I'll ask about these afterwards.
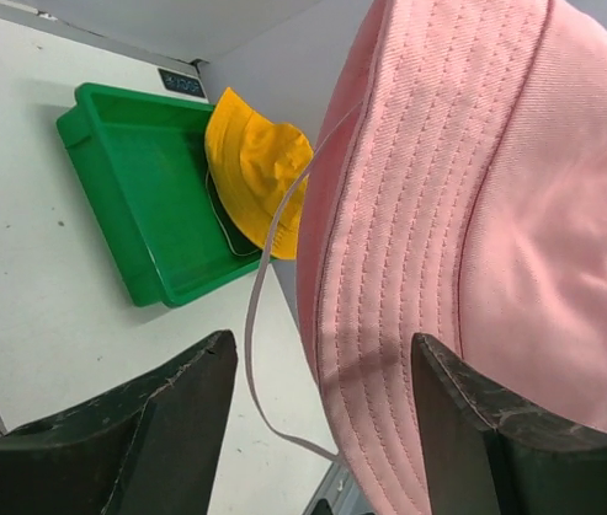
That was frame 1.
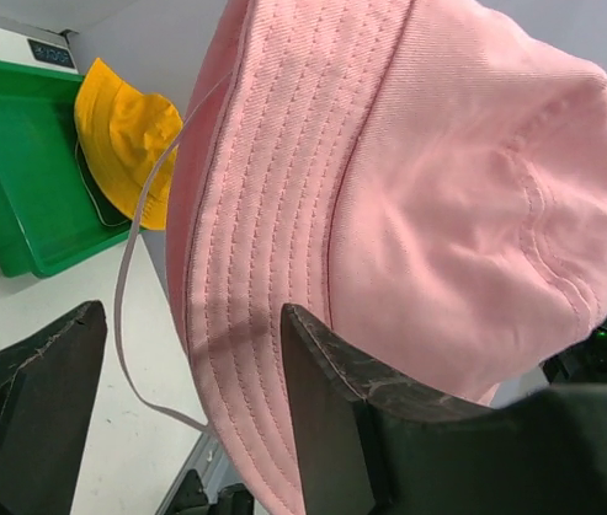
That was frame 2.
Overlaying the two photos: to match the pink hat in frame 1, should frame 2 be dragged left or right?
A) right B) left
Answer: A
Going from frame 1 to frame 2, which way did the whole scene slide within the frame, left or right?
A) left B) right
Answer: A
